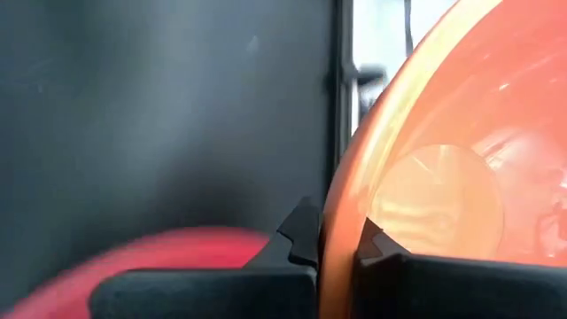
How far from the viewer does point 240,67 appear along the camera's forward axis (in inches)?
13.28

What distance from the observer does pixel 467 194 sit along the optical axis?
0.435 ft

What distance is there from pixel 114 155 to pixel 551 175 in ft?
0.992

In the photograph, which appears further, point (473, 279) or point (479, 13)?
point (479, 13)

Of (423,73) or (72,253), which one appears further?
(72,253)

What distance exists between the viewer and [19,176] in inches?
8.58

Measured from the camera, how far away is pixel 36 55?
0.239 m

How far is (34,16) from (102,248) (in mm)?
207

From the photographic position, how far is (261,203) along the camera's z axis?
0.314 m

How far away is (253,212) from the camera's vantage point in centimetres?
30.7

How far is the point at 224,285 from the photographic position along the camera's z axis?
0.034 meters

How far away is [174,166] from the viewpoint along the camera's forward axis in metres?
0.275

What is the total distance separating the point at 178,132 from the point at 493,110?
254 mm

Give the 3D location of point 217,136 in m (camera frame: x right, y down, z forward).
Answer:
(-0.071, -0.026, 0.304)

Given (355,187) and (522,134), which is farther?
(522,134)

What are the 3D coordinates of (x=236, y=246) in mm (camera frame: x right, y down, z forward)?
(-35, 62, 208)

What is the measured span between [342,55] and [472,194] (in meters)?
0.333

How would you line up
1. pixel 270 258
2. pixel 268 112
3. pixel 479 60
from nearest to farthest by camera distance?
pixel 270 258
pixel 479 60
pixel 268 112

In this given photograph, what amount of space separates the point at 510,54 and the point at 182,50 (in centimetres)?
29.0

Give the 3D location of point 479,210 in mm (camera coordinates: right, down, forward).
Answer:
(93, 24, 135)

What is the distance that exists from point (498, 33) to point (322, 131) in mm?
276

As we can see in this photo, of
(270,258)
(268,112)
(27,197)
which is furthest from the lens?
(268,112)

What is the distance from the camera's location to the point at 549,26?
4.25 inches
